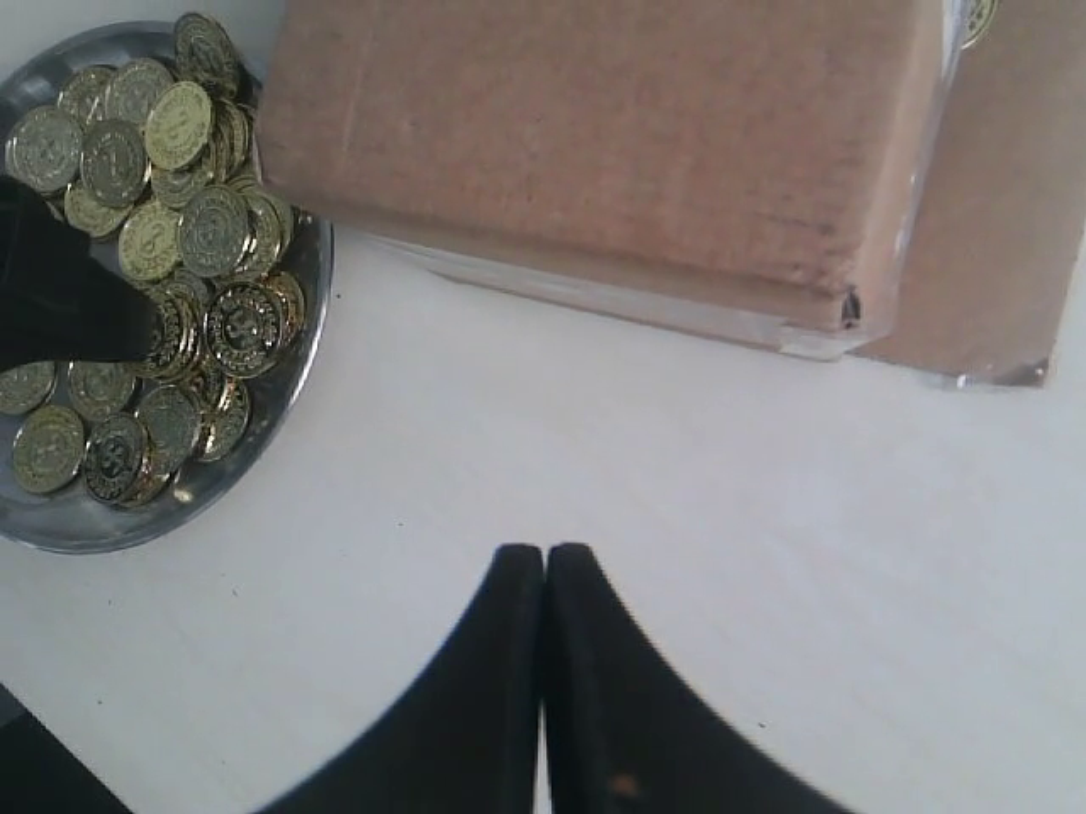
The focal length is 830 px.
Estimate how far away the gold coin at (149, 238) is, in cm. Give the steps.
True size ≈ 3.2 cm
Opposite edges: (149, 202), (149, 282)
Size in the image = 282 - 202 = 80 px
Distance from the camera = focal length · true size / size in the image = 830 · 3.2 / 80 = 33.2 cm
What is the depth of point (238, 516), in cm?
29.9
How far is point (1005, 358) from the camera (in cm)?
22.6
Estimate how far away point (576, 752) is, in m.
0.07
